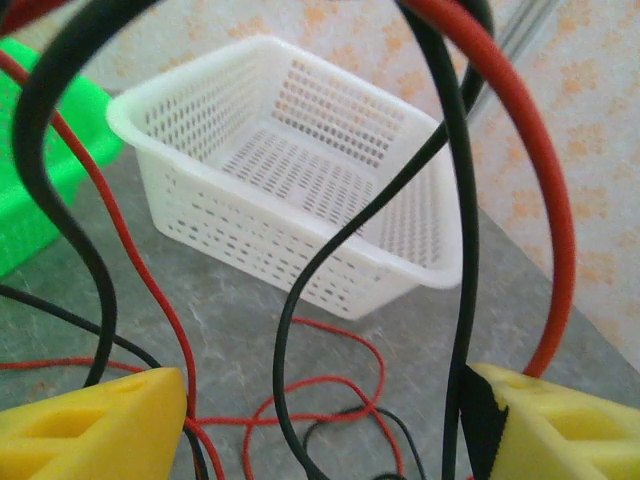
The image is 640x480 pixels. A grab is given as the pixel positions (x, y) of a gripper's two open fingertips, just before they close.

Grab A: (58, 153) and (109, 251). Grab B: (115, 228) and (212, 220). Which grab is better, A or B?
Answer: A

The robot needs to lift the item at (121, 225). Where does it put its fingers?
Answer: [[93, 151], [101, 257]]

